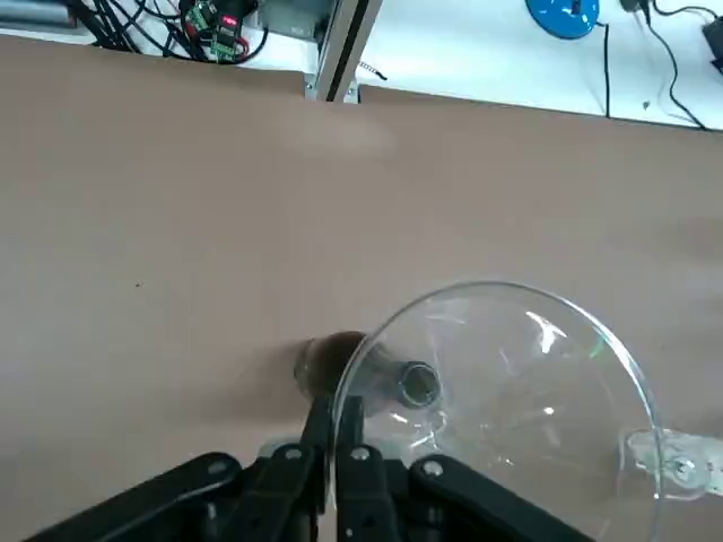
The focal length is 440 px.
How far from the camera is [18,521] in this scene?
436 mm

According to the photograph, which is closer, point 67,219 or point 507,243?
point 67,219

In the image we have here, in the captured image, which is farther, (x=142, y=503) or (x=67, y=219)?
(x=67, y=219)

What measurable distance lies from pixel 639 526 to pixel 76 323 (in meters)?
0.527

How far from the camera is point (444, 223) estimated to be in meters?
0.612

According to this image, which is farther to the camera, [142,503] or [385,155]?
[385,155]

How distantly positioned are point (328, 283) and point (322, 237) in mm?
61

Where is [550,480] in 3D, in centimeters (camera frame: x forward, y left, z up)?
(19.0, -8.2, -8.9)

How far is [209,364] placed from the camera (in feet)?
1.661

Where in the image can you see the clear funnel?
[508, 394]

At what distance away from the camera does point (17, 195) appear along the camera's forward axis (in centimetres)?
48.7

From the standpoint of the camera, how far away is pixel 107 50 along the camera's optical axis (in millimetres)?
533

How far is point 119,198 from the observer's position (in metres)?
0.512

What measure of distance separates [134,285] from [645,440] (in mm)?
501

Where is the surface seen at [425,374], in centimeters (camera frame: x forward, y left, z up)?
(17.9, -2.5, -4.0)

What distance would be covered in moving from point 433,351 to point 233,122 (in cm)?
48.5

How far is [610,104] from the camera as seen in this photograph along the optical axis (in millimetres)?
733

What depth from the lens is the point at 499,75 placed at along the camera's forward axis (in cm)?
68.2
